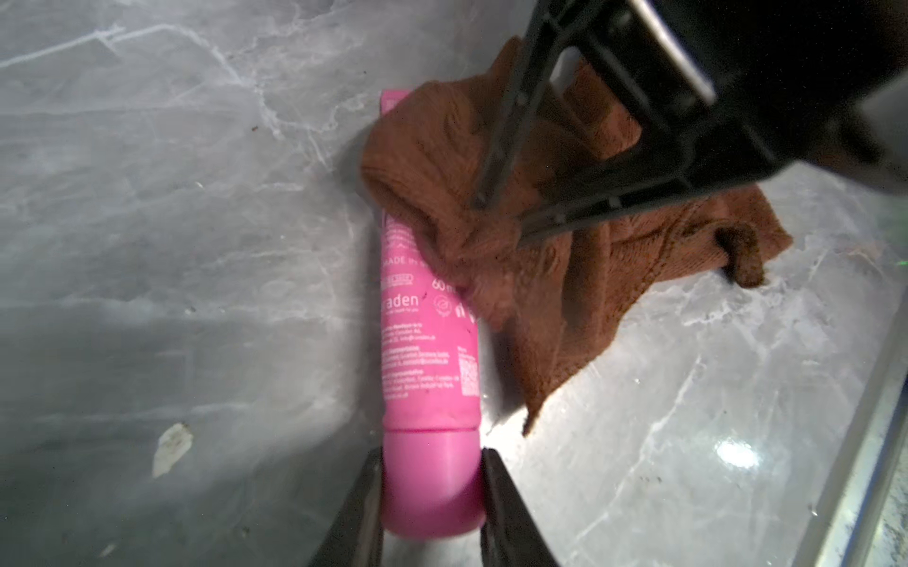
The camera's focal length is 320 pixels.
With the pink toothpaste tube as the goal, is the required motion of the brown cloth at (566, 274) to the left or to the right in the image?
left
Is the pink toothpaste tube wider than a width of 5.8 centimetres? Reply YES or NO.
NO
